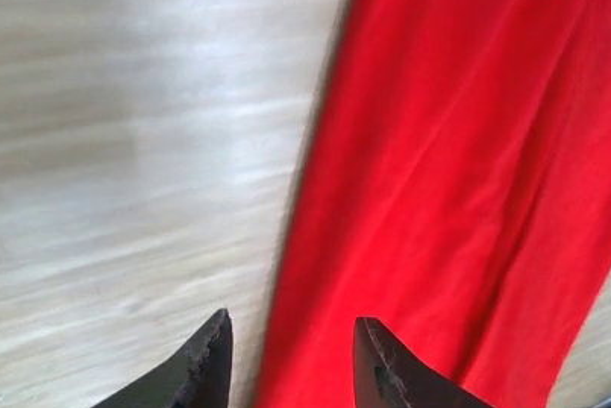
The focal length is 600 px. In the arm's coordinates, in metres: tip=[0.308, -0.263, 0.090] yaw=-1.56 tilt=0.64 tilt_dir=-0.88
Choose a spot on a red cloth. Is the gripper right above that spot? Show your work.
Red cloth: at (538, 26)
Going straight down, the gripper lands at: (187, 214)
Offset right in the picture ≈ 0.152 m
Offset up in the picture ≈ 0.053 m
Picture right, in the arm's axes = (cos(yaw), sin(yaw)) = (cos(-1.56), sin(-1.56)) = (0.011, -1.000)
Picture up, in the arm's axes = (-sin(yaw), cos(yaw)) = (1.000, 0.011)
Move = offset right * picture right + offset up * picture up = 0.152 * (0.011, -1.000) + 0.053 * (1.000, 0.011) = (0.055, -0.151) m
New position = tip + move = (0.308, -0.263) + (0.055, -0.151) = (0.363, -0.414) m
Distance to move = sqrt(0.055^2 + (-0.151)^2) = 0.161 m
Lined up (within 0.02 m)? 0.161 >= 0.02, so no
